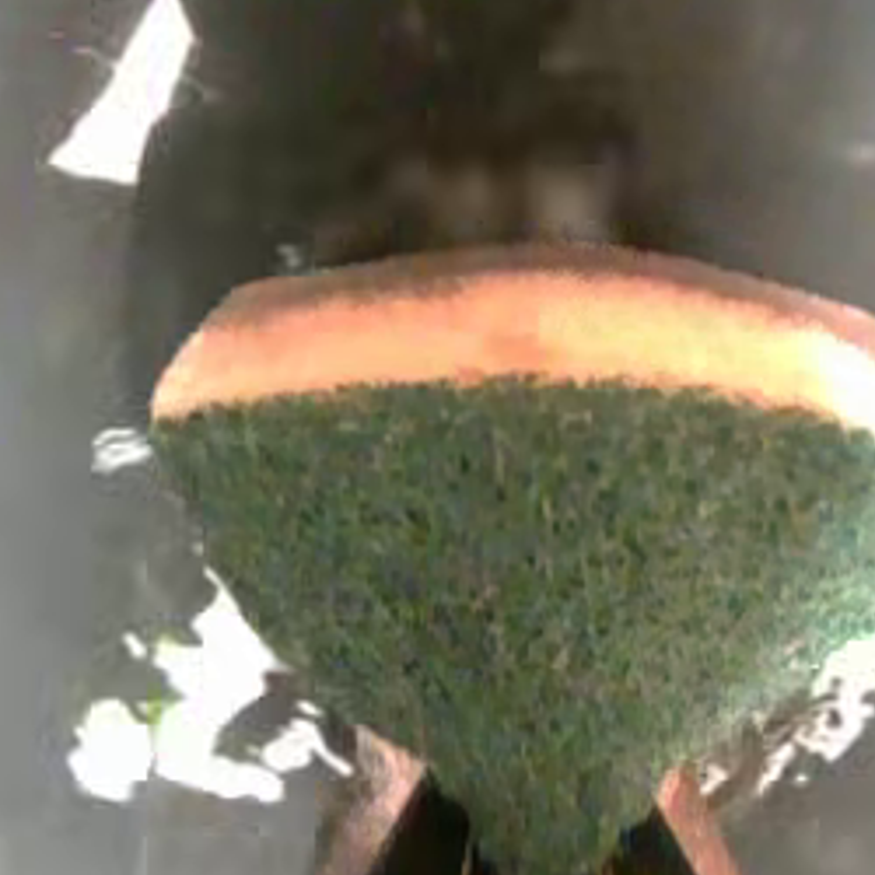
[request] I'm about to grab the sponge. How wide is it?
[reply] The span of the sponge from edge to edge is 0.043 meters.
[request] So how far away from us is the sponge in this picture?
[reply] In this image, the depth of the sponge is roughly 0.072 meters.
